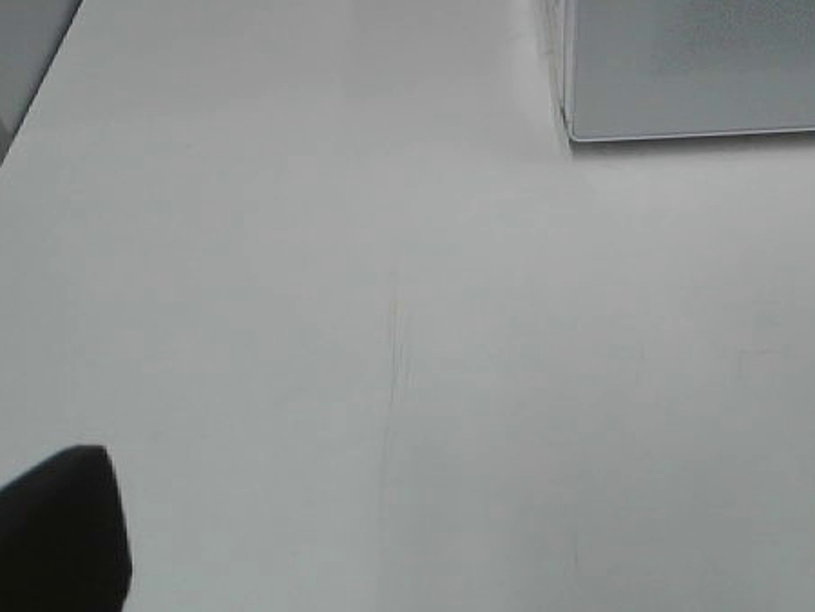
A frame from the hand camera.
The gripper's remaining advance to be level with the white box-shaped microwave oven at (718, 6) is 0.373 m.
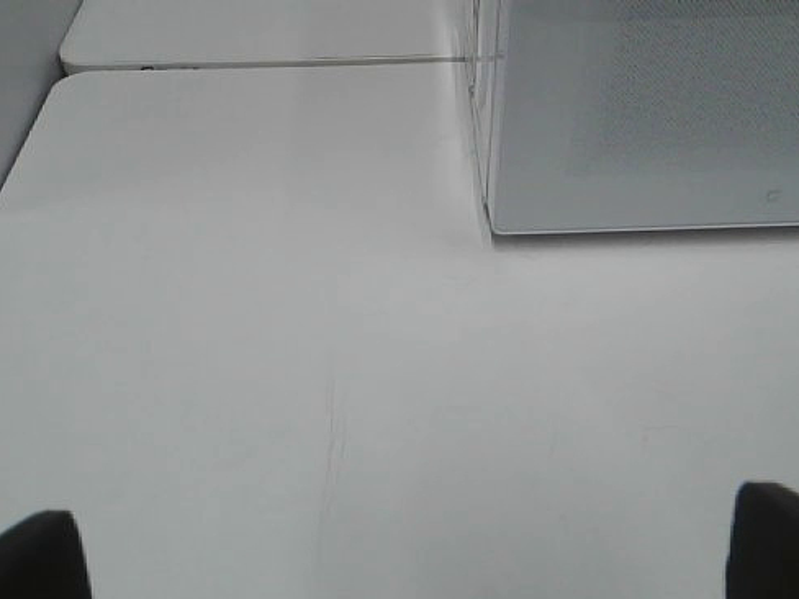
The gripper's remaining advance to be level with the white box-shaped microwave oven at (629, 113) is 0.372 m.
